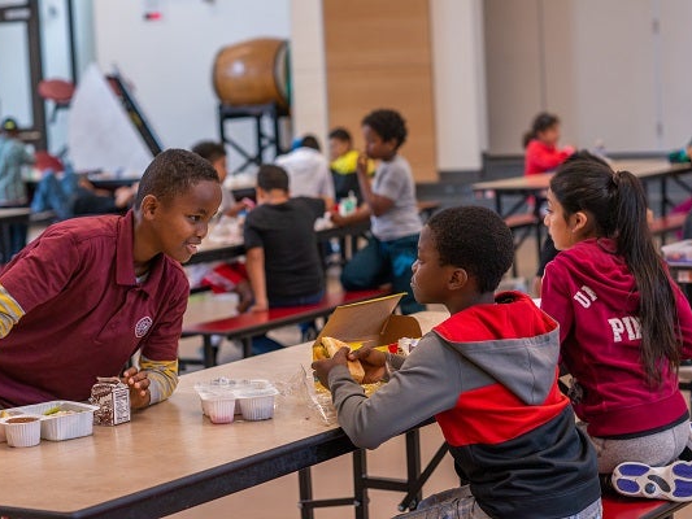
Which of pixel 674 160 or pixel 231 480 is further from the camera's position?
pixel 674 160

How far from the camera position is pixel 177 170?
2.85m

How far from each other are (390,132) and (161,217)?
4.26m

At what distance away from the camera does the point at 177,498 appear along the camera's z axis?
231 centimetres

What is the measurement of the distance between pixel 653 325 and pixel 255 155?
1216cm

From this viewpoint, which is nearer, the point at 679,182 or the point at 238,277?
the point at 238,277

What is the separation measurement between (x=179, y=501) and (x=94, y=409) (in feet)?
1.50

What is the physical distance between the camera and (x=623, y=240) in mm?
3165

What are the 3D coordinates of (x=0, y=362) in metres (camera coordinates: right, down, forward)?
(-0.77, 0.23, 2.92)

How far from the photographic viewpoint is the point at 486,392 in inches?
100

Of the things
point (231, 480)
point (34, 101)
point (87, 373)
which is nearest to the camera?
point (231, 480)

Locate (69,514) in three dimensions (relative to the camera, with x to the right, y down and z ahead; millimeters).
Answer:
(-445, 411, 2107)

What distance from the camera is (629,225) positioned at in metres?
3.17

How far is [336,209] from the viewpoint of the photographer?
855cm

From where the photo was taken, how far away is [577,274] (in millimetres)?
3086

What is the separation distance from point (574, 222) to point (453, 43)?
10013 millimetres

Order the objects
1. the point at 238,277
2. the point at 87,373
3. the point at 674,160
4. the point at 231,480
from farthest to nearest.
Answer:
1. the point at 674,160
2. the point at 238,277
3. the point at 87,373
4. the point at 231,480

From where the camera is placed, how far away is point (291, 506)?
15.4ft

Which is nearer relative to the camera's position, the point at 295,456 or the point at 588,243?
the point at 295,456

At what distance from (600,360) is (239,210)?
482cm

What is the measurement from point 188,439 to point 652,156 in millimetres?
11298

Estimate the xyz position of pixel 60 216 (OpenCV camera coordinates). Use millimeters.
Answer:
(-2690, -410, 12324)

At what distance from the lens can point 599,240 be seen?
3194 millimetres
